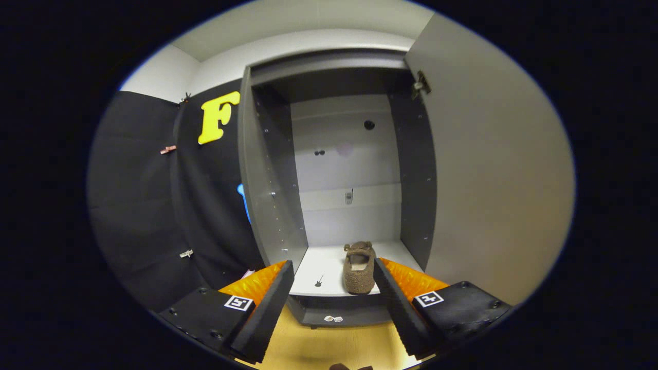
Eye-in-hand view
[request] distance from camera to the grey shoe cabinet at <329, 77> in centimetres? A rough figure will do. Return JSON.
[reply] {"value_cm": 32}
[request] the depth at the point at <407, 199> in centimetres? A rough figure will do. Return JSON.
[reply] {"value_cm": 48}
